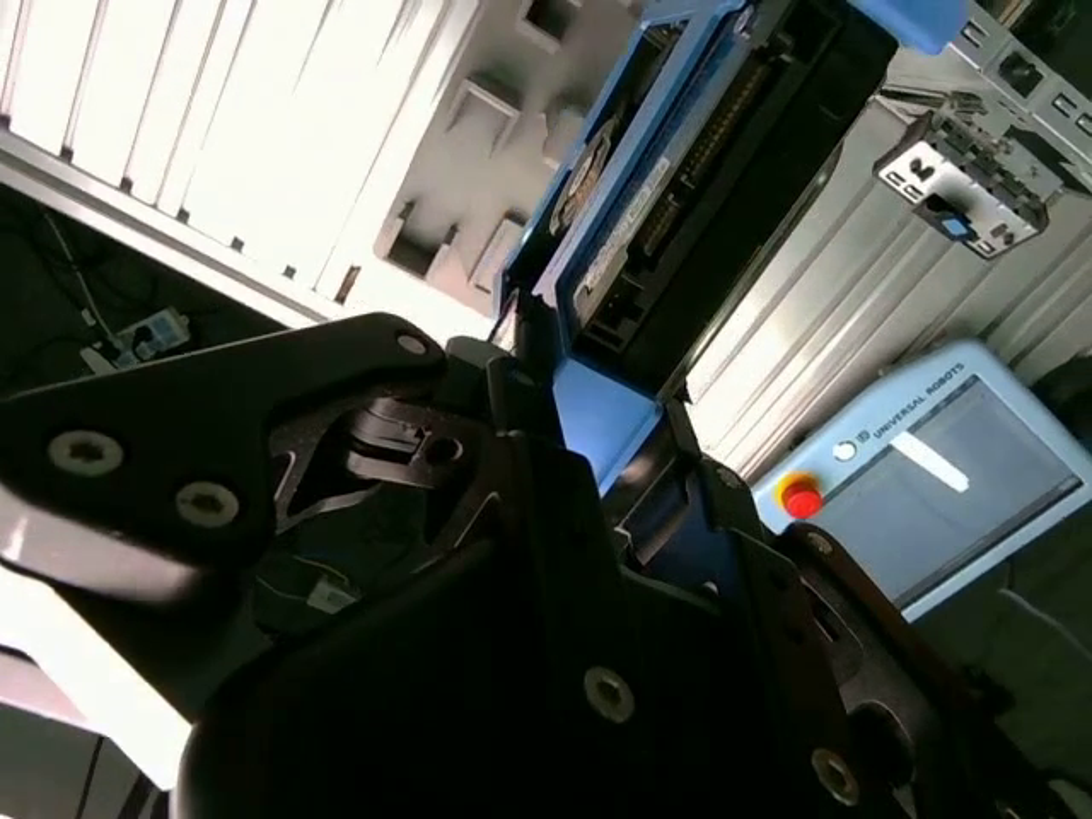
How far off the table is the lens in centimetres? 48
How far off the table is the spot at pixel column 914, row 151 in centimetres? 13
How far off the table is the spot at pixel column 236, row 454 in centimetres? 42
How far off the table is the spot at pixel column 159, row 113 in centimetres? 0
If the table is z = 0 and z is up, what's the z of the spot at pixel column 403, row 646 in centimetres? 43
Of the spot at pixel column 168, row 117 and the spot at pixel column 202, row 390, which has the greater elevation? spot at pixel column 202, row 390
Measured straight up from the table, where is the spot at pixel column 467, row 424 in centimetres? 38
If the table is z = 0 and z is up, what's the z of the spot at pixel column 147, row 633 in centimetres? 43
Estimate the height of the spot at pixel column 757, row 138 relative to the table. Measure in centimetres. 35
